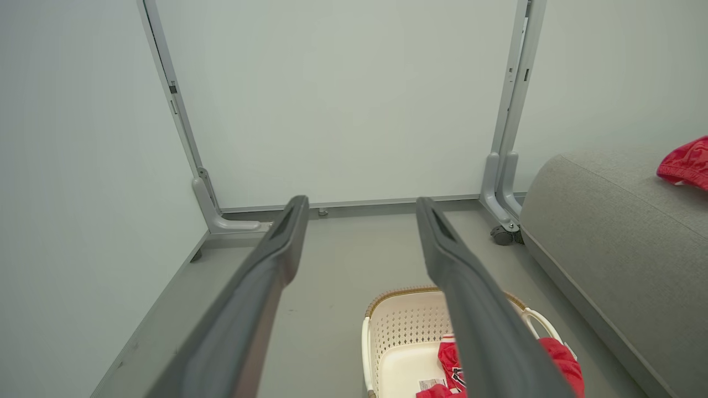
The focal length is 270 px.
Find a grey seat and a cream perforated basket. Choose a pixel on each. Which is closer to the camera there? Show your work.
Grey seat: at (608, 237), depth ≈ 47.5 cm
Cream perforated basket: at (398, 326), depth ≈ 54.1 cm
Comparison: 47.5 < 54.1
Answer: grey seat
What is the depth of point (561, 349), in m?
0.381
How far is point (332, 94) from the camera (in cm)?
78.6
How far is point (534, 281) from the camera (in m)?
0.705
